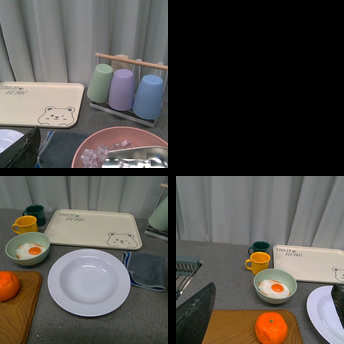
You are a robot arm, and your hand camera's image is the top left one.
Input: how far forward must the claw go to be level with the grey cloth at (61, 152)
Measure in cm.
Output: 21.1 centimetres.
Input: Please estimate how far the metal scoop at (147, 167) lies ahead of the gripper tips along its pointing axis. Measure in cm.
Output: 11.5 centimetres.
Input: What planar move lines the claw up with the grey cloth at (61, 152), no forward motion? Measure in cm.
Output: About 8.7 centimetres to the left and 26.7 centimetres down.
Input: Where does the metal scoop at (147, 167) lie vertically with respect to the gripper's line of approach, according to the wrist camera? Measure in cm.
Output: Looks like 19.4 centimetres down.
